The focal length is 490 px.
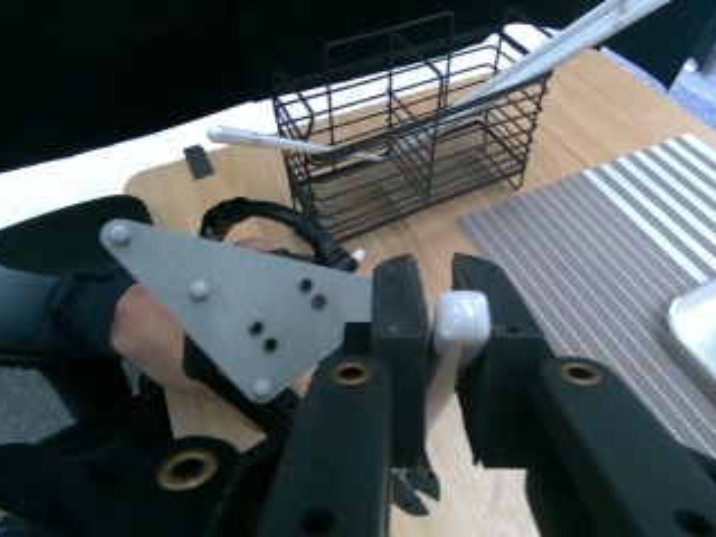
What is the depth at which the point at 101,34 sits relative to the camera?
105.9 centimetres

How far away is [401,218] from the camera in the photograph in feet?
1.47

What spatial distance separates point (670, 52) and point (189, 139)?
1.40m

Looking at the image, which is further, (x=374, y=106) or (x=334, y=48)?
(x=334, y=48)

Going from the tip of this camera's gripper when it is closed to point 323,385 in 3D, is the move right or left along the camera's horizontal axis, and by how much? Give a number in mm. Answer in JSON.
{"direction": "left", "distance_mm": 21}

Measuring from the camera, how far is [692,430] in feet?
1.03

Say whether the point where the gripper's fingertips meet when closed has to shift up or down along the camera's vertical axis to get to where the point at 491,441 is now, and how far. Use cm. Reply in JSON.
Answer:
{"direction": "down", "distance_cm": 2.2}

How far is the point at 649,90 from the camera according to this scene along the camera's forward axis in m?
0.56

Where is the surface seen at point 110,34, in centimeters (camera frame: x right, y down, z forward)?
(-52.5, -49.9, 106.7)

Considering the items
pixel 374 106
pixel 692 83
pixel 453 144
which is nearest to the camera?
pixel 453 144

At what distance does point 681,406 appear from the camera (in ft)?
1.06

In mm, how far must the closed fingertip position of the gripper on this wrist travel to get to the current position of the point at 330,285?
74

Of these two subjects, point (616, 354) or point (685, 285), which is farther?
point (685, 285)

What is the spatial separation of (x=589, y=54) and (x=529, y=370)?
0.67m

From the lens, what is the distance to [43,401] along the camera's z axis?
1.13 metres

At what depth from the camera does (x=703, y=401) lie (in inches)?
12.75

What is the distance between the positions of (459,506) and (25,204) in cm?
151.7

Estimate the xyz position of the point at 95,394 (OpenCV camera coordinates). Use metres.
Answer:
(-0.281, 0.136, 0.540)

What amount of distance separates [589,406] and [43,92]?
133.3cm

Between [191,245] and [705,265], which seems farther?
[705,265]

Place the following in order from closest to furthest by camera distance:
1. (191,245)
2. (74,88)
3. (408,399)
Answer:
(408,399) < (191,245) < (74,88)

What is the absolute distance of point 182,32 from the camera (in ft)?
3.69

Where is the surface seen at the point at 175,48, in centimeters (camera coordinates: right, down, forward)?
(-41.9, -50.9, 114.7)

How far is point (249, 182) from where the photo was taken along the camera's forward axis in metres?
0.49

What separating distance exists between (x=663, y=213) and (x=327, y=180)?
0.32 metres

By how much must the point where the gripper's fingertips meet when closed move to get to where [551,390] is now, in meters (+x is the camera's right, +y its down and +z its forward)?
(0.010, 0.010, -0.046)

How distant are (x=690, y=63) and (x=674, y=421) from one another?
1.89m
